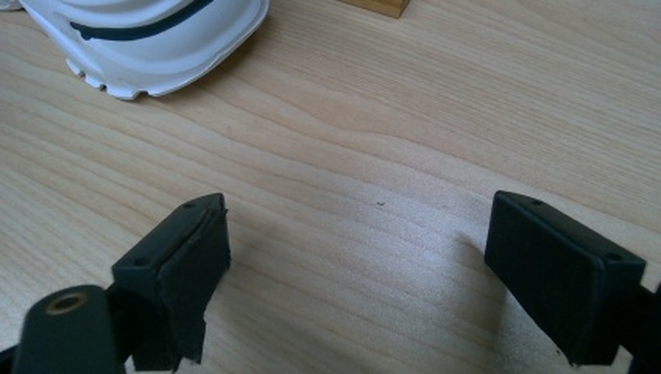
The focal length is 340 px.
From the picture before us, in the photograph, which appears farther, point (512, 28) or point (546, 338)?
point (512, 28)

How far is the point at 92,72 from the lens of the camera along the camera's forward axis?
12.6cm

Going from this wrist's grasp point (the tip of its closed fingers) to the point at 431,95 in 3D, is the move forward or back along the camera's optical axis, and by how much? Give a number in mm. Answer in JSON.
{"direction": "forward", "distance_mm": 21}

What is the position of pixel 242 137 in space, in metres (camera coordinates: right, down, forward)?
(-0.032, -0.018, 0.124)

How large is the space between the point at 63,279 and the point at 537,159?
0.158m

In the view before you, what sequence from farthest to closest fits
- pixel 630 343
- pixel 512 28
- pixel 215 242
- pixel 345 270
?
pixel 512 28 → pixel 345 270 → pixel 215 242 → pixel 630 343

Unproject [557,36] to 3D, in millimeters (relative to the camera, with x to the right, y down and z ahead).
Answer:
(102, -67, 151)

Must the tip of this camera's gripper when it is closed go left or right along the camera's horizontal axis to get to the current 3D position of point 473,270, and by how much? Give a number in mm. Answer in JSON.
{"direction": "right", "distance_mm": 34}

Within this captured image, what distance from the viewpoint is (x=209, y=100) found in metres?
0.132

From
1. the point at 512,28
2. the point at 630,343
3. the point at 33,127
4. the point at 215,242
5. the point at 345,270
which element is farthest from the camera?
the point at 512,28

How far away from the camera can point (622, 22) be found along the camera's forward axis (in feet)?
0.510

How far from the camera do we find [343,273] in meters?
0.100

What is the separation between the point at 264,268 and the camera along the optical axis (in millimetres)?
101

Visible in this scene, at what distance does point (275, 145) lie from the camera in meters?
0.122

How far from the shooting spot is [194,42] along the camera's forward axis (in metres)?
0.116

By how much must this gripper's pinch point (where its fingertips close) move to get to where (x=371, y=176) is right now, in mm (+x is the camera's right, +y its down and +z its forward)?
(5, -10, 3)

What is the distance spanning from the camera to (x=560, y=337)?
0.217 ft

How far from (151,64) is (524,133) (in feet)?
0.446

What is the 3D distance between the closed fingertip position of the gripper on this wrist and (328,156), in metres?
0.021

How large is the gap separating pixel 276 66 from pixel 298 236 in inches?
2.98

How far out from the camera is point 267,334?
92 millimetres

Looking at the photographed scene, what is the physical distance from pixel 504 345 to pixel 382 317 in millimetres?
33

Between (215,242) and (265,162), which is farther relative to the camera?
(265,162)

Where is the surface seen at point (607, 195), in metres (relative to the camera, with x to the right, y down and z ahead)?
(0.093, 0.003, 0.113)

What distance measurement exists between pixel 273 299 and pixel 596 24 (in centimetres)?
18.5

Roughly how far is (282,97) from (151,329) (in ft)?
0.317

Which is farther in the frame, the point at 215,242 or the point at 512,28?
the point at 512,28
